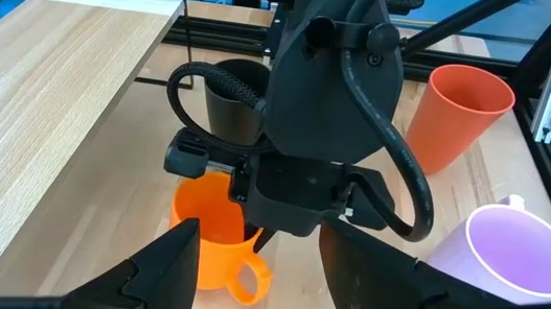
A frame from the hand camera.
[request] Quick one: tapping the orange mug at 200,203 to move it nearer the lilac mug at 498,253. left or right side, as seen in the image?
[reply] left
[request] When the lilac mug at 498,253 and the black cup at 235,121 are slid together sideways, which edge of the black cup at 235,121 makes contact, right or left?
[reply] right
[request] Reading the photo row by row from the top, which of the orange mug at 200,203 or the lilac mug at 498,253 would you reach first?
[reply] the orange mug
[request] Treating the picture as a map oriented with south at the top, which is further south: the orange mug at 200,203 or the black cup at 235,121?
[reply] the black cup
